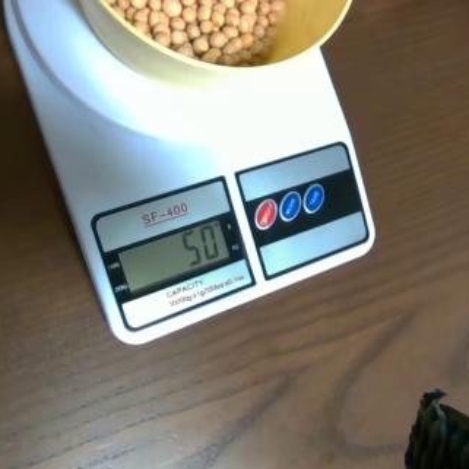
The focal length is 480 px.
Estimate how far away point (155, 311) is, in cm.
21.8
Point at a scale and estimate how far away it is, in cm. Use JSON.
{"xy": [209, 174], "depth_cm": 22.5}
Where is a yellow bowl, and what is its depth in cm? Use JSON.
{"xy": [151, 53], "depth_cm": 16.7}
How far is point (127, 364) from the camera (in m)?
0.228
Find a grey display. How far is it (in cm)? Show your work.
Location: (187, 250)
Endpoints: (125, 273), (223, 239)
Size in the image = √((223 - 125)² + (273 - 239)²) = 104 px
Physical size ≈ 5.0 cm
Distance = focal length · physical size / size in the image = 480 · 5.0 / 104 = 23.1 cm
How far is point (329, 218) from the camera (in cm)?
24.7
